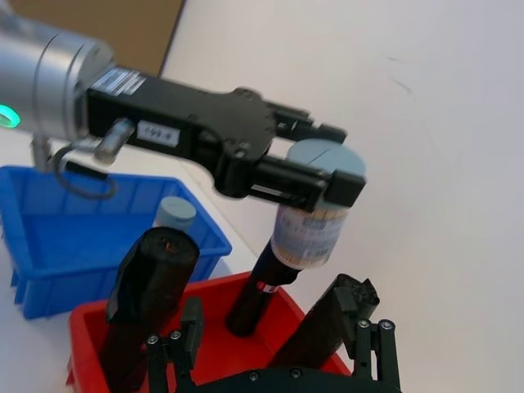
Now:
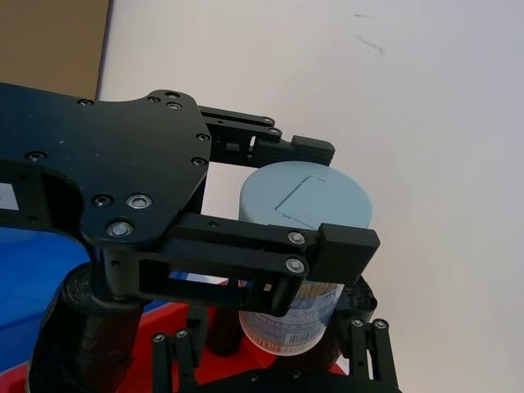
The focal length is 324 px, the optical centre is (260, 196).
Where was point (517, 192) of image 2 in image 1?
[514, 223]
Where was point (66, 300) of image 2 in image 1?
[144, 250]
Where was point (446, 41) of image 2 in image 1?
[464, 88]
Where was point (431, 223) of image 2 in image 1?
[436, 243]
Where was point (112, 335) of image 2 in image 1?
[171, 282]
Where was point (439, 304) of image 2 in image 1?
[437, 317]
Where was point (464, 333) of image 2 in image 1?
[457, 345]
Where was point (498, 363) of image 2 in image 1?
[485, 376]
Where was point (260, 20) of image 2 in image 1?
[306, 53]
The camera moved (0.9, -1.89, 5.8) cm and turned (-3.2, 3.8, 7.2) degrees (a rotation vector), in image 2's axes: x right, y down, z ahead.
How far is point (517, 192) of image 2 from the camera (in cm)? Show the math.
Same point in image 1: (514, 223)
Lens distortion: small
Without the rotation = (514, 223) rotated by (3.2, -3.8, -7.2) degrees = (481, 175)
Disparity in x = 481 − 517 = -36 px
Pixels from centre = 481 − 260 = 221 px
Depth = (focal length × move right − pixels from centre × move ahead) / disparity = (324 × 0.9 − 221 × 5.8) / (-36) = (291.6 − 1281.8) / (-36) = -990.2 / (-36) = 27.5 cm
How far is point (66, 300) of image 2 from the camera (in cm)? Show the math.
Same point in image 1: (144, 250)
Lens distortion: small
Without the rotation = (144, 250) rotated by (3.2, -3.8, -7.2) degrees = (127, 248)
Disparity in x = 127 − 66 = 61 px
Pixels from centre = 127 − 260 = -133 px
Depth = (focal length × move right − pixels from centre × move ahead) / disparity = (324 × 0.9 − (-133) × 5.8) / 61 = (291.6 − (-771.4)) / 61 = 1063 / 61 = 17.4 cm
